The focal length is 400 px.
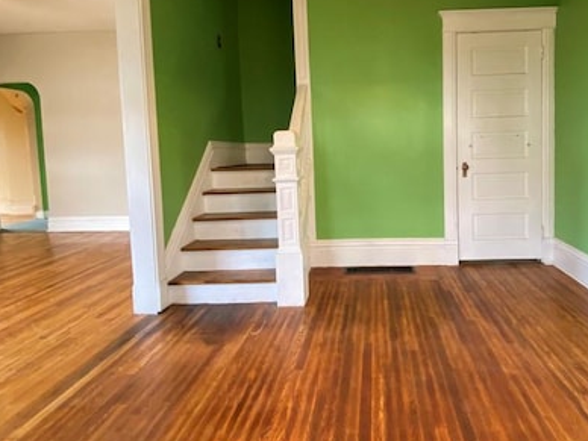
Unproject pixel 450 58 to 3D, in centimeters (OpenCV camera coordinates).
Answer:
(147, -151, 340)

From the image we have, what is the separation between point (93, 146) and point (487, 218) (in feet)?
18.5

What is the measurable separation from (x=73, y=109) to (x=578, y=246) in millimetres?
6739

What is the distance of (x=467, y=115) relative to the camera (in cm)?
350

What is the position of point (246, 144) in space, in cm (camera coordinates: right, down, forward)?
(-52, -94, 492)

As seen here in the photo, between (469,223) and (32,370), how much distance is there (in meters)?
3.38

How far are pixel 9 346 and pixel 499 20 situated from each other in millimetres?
4440

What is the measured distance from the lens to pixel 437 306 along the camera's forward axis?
9.53 feet

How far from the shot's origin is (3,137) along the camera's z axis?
942cm

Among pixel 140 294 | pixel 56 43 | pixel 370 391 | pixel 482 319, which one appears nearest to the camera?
pixel 370 391

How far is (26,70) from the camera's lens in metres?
6.35

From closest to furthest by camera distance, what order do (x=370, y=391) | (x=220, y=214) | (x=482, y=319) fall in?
(x=370, y=391)
(x=482, y=319)
(x=220, y=214)

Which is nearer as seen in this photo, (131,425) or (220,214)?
(131,425)

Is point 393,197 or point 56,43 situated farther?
point 56,43

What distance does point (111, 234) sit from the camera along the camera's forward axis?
639 centimetres

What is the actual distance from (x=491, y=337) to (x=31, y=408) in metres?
2.44

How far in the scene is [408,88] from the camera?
11.7 feet

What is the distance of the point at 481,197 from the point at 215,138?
2.72 m

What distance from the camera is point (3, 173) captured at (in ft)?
31.4

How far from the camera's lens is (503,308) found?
9.07 ft

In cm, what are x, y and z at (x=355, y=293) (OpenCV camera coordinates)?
(53, 57, 332)

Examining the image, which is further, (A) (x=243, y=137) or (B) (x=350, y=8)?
(A) (x=243, y=137)

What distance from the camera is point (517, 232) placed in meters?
3.63
